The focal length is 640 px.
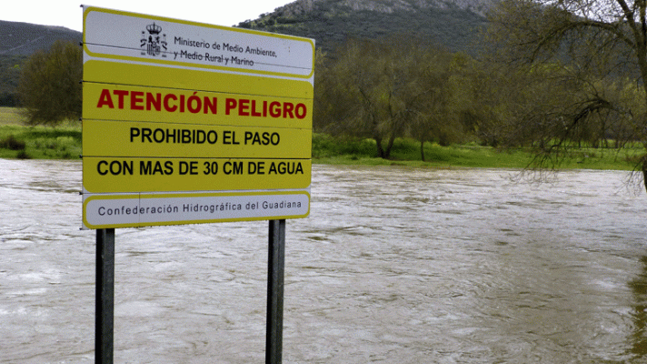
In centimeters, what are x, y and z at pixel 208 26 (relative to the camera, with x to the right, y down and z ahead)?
(-62, -83, 345)

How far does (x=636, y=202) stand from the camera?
22.4 m

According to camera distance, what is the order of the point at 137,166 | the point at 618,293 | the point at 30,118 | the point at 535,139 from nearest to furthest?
the point at 137,166 → the point at 618,293 → the point at 535,139 → the point at 30,118

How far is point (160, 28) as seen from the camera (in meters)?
3.29

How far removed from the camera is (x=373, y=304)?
7523mm

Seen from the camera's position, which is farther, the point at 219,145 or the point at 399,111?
the point at 399,111

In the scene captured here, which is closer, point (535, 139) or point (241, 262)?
point (241, 262)

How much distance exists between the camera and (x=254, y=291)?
26.1ft

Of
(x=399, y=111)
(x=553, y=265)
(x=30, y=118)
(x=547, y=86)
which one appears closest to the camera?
(x=553, y=265)

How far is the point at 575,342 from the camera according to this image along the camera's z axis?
20.6 feet

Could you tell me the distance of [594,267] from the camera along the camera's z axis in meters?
10.4

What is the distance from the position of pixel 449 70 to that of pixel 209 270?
42.7m

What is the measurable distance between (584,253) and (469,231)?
286cm

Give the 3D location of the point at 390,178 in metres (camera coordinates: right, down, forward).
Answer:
(3.23, -0.15, 31.03)

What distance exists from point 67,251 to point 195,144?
7723 mm

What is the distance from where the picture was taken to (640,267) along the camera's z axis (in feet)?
34.5

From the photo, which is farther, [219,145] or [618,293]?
[618,293]

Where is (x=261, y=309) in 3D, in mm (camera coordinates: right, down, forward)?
(-691, 1418, 7129)

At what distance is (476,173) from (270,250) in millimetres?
35709

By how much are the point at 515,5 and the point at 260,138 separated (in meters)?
12.5

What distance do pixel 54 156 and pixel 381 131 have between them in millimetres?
21649

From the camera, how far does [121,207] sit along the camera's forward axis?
128 inches

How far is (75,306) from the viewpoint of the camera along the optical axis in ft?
23.1
